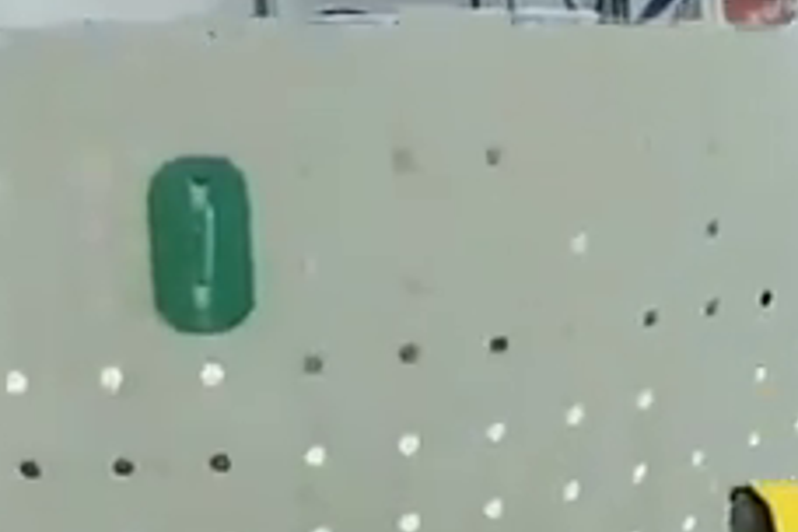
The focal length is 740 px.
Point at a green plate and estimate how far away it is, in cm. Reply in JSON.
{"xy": [201, 246], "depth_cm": 18.3}
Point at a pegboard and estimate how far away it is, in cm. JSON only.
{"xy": [323, 460], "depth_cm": 18.8}
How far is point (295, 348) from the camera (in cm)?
18.7
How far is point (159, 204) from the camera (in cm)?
18.1
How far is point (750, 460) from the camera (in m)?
0.211
